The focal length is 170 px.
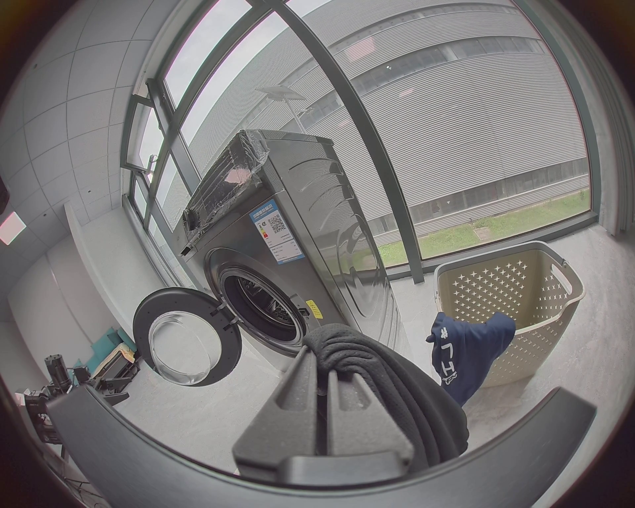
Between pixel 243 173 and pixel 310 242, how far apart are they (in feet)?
0.523

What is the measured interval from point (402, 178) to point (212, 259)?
955 mm

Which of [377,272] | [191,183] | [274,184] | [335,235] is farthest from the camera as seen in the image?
[191,183]

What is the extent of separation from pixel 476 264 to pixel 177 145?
2.317m

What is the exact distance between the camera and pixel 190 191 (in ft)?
4.364

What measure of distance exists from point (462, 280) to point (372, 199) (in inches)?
24.81

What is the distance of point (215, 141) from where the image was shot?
114.0cm

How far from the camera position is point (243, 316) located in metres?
0.598

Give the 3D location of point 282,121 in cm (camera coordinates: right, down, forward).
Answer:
(-21.2, -80.2, 87.4)

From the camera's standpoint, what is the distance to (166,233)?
2183mm

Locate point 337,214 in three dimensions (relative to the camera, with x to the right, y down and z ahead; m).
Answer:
(0.048, -0.095, 0.414)

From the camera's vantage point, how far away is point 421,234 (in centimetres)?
93.2

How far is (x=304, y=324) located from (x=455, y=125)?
109.4 centimetres

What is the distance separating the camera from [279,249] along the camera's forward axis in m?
0.307

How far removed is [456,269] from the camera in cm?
43.0

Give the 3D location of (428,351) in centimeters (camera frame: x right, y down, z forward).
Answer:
(43.8, 38.7, 54.9)

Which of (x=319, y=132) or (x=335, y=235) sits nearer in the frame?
(x=335, y=235)

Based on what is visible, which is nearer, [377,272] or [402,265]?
[377,272]

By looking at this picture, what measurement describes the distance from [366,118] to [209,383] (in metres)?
1.336

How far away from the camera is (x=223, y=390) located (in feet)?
2.617

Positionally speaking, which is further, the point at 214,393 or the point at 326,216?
the point at 214,393

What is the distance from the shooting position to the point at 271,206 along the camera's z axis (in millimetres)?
267

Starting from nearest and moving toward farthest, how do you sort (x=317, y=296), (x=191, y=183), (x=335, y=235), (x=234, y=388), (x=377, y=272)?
(x=317, y=296), (x=335, y=235), (x=377, y=272), (x=234, y=388), (x=191, y=183)
